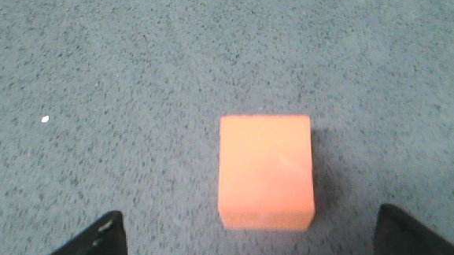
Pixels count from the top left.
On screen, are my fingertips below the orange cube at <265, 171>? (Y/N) Y
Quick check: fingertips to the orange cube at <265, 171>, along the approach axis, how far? 11.8 cm
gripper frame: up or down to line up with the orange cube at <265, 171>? down
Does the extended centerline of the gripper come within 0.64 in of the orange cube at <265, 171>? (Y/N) N
